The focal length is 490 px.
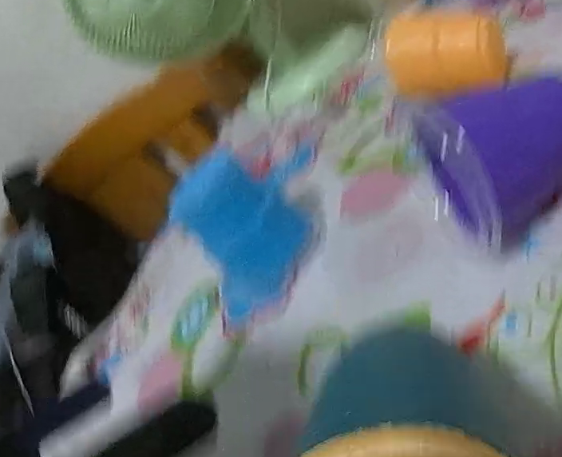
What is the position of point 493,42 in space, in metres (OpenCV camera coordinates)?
(0.130, -0.131, 0.292)

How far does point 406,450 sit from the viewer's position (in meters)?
0.07

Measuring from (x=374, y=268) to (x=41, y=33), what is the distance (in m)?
0.83

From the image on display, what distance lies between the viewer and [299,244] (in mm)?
306

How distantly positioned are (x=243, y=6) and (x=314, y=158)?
0.20 metres

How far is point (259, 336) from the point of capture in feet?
0.95

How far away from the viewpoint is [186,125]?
2.682 feet

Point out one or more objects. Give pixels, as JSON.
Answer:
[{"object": "teal cup", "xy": [397, 393]}]

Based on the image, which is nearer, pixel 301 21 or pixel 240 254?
pixel 240 254

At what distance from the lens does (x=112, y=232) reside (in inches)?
43.07

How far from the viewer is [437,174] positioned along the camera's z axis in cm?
24.5

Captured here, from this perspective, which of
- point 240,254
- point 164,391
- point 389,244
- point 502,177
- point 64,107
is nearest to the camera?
point 502,177

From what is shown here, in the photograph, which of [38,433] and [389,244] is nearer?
[38,433]

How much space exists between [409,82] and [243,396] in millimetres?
230

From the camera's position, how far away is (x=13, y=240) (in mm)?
1328

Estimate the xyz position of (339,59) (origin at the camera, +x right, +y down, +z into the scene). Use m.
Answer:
(0.057, -0.195, 0.540)

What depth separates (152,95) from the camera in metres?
0.79

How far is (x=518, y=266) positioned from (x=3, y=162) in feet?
3.95
